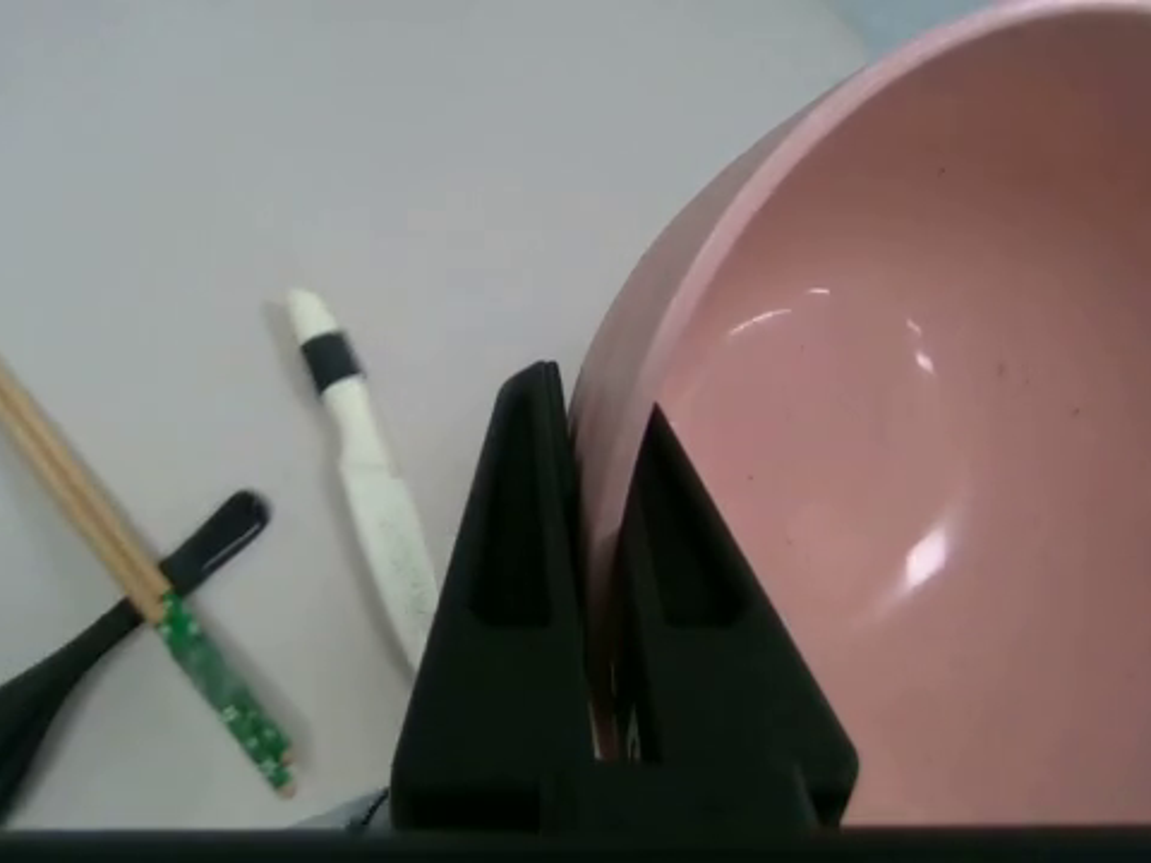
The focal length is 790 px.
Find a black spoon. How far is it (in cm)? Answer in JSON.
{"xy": [20, 720], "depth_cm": 25.2}
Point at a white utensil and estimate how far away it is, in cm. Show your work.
Pixel: (368, 502)
Endpoints: (342, 486), (396, 468)
Size in the image = sqrt((396 - 342)^2 + (486 - 468)^2) = 57 px
True size ≈ 2.6 cm
Distance = focal length * true size / size in the image = 790 * 2.6 / 57 = 36.0 cm
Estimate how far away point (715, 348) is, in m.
0.155
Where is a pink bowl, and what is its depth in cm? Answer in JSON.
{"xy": [957, 408], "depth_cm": 16.6}
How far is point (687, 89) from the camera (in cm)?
61.0
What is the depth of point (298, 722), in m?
0.300
